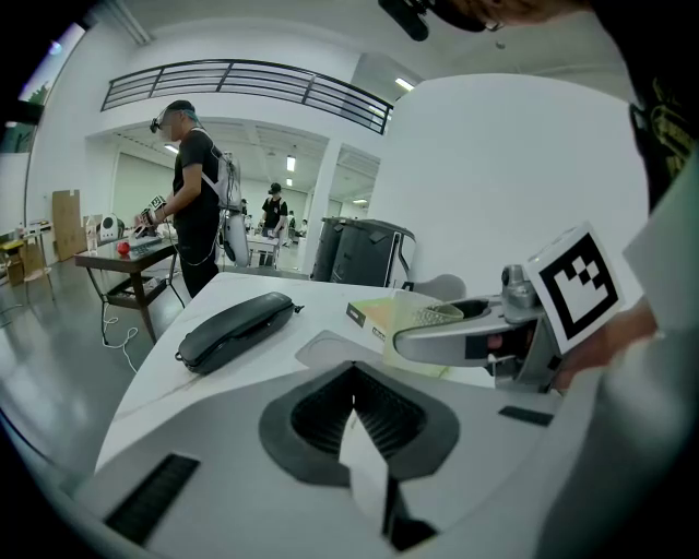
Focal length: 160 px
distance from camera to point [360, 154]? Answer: Roughly 254.0cm
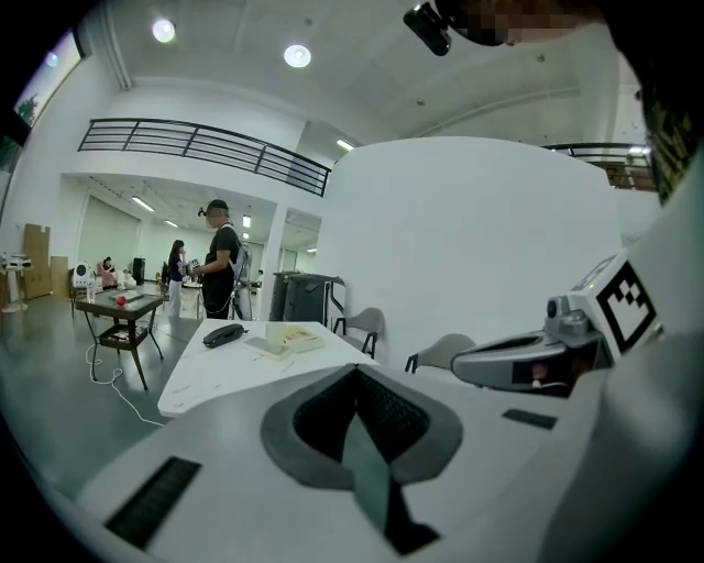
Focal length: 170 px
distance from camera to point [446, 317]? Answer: Roughly 121.4cm
